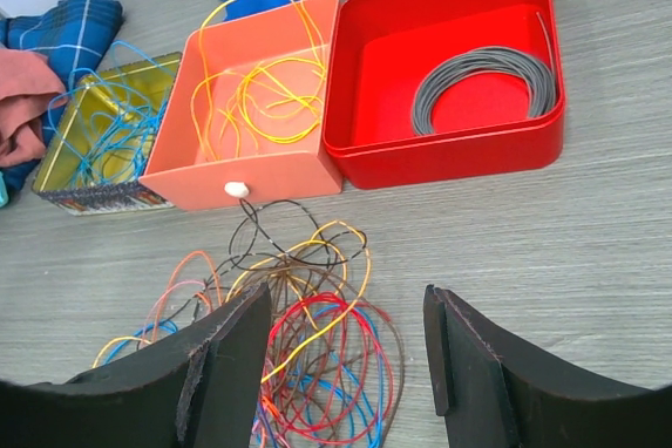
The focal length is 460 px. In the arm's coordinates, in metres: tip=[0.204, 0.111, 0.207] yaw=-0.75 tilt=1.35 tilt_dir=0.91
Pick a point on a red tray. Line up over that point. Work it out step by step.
Red tray: pixel (399, 28)
Going straight down, the gripper lands at: (459, 392)
Error right in the image ≈ -0.024 m
Error up in the image ≈ 0.355 m
Image right, in the arm's axes = (cos(yaw), sin(yaw)) = (cos(-0.75), sin(-0.75)) = (0.732, -0.682)
Image up, in the arm's axes = (-sin(yaw), cos(yaw)) = (0.682, 0.732)
Move = error right · image right + error up · image up = -0.024 · (0.732, -0.682) + 0.355 · (0.682, 0.732) = (0.225, 0.276) m
Target = tip + move = (0.204, 0.111) + (0.225, 0.276) = (0.429, 0.387) m
Length of the move = √(0.225² + 0.276²) = 0.356 m
Lined up before the move (within 0.02 m)? 0.356 ≥ 0.02, so no
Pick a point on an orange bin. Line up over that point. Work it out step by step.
Orange bin: pixel (209, 164)
Going straight down, the gripper lands at: (459, 392)
Error right in the image ≈ -0.183 m
Error up in the image ≈ 0.186 m
Image right, in the arm's axes = (cos(yaw), sin(yaw)) = (cos(-0.75), sin(-0.75)) = (0.732, -0.682)
Image up, in the arm's axes = (-sin(yaw), cos(yaw)) = (0.682, 0.732)
Move = error right · image right + error up · image up = -0.183 · (0.732, -0.682) + 0.186 · (0.682, 0.732) = (-0.007, 0.261) m
Target = tip + move = (0.204, 0.111) + (-0.007, 0.261) = (0.197, 0.372) m
Length of the move = √((-0.007)² + 0.261²) = 0.261 m
Lined up before the move (within 0.02 m)? 0.261 ≥ 0.02, so no
